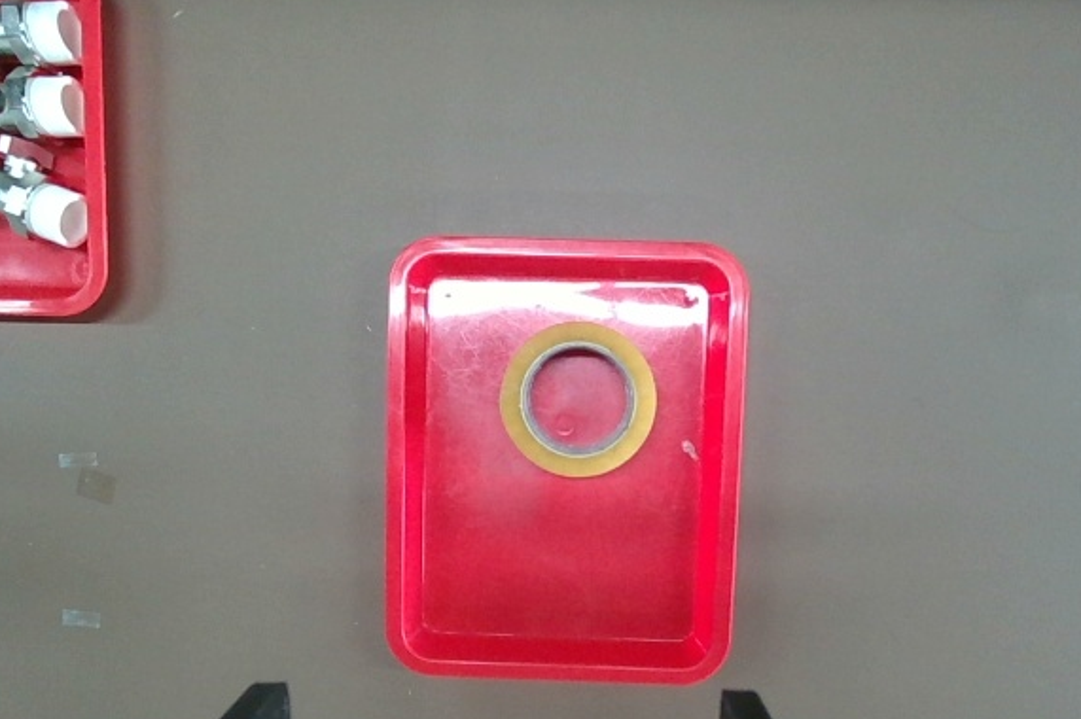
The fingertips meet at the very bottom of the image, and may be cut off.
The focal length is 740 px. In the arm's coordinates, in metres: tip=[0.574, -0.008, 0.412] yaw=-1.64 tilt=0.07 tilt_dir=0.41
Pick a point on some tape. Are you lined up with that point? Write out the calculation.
Tape: pixel (565, 460)
Going straight down, the gripper lands at: (558, 487)
Offset right in the image ≈ 0.006 m
Offset up in the image ≈ 0.025 m
Image right, in the arm's axes = (cos(yaw), sin(yaw)) = (cos(-1.64), sin(-1.64)) = (-0.069, -0.998)
Image up, in the arm's axes = (-sin(yaw), cos(yaw)) = (0.998, -0.069)
Move = offset right × image right + offset up × image up = 0.006 × (-0.069, -0.998) + 0.025 × (0.998, -0.069) = (0.025, -0.008) m
New position = tip + move = (0.574, -0.008) + (0.025, -0.008) = (0.599, -0.016) m
Length of the move = √(0.025² + (-0.008)²) = 0.026 m
Lined up (within 0.02 m)? 0.026 ≥ 0.02, so no
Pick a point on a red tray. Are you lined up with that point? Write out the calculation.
Red tray: pixel (574, 561)
Going straight down, the gripper lands at: (558, 487)
Offset right in the image ≈ 0.012 m
Offset up in the image ≈ -0.059 m
Image right, in the arm's axes = (cos(yaw), sin(yaw)) = (cos(-1.64), sin(-1.64)) = (-0.069, -0.998)
Image up, in the arm's axes = (-sin(yaw), cos(yaw)) = (0.998, -0.069)
Move = offset right × image right + offset up × image up = 0.012 × (-0.069, -0.998) + (-0.059) × (0.998, -0.069) = (-0.060, -0.008) m
New position = tip + move = (0.574, -0.008) + (-0.060, -0.008) = (0.514, -0.016) m
Length of the move = √((-0.060)² + (-0.008)²) = 0.061 m
Lined up (within 0.02 m)? 0.061 ≥ 0.02, so no
